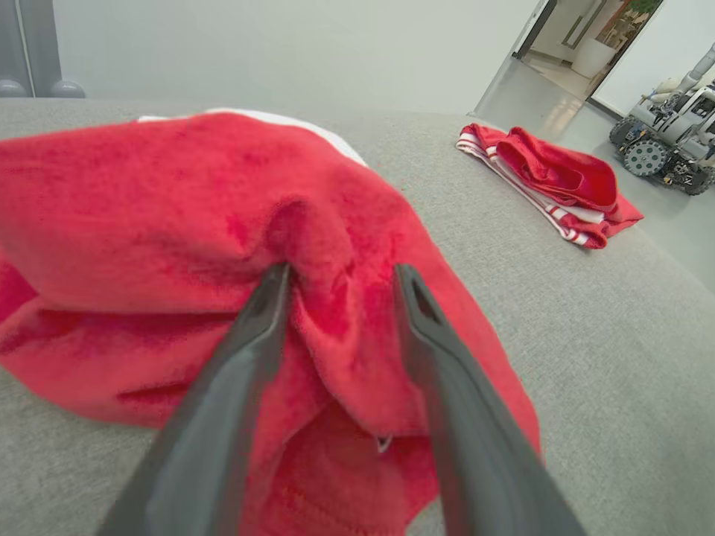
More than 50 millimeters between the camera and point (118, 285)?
yes
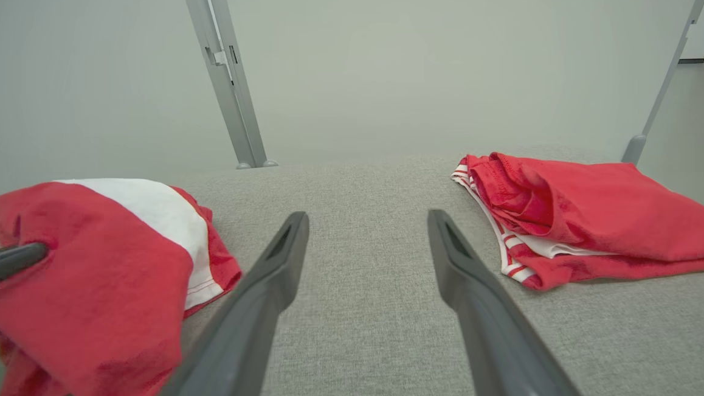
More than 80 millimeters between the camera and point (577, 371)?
yes
